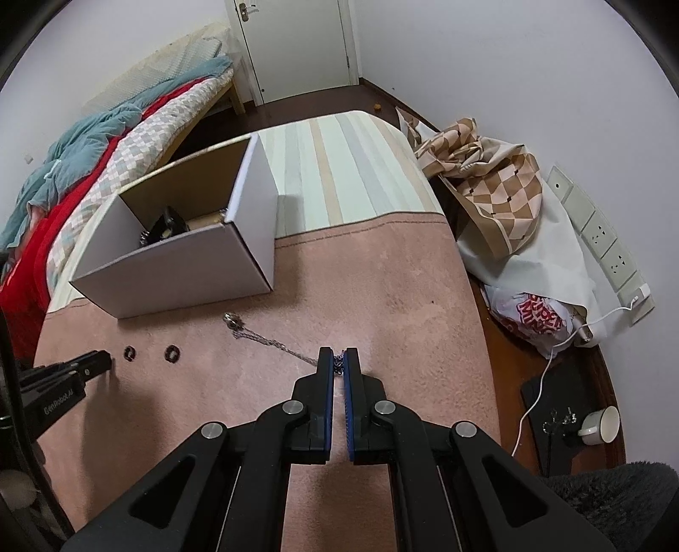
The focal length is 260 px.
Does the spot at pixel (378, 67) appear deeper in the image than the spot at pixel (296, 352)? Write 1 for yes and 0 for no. 1
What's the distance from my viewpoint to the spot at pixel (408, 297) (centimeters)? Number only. 17.1
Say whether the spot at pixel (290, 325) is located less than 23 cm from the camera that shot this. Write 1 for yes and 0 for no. 1
